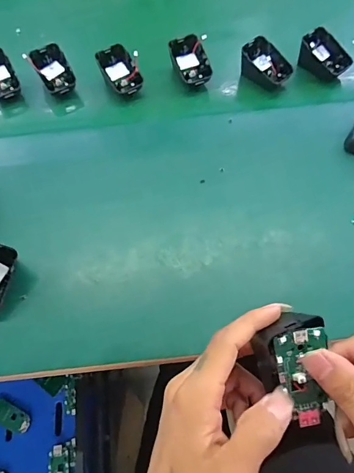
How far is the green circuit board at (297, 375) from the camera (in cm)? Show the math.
Opposite edges: (298, 328), (310, 410)
Real size: about 5.2 cm
Size in pixels = sqrt((310 - 298)^2 + (410 - 328)^2) = 83 px
Focal length: about 380 px
Depth = focal length * real size / size in pixels = 380 * 5.2 / 83 = 23.8 cm
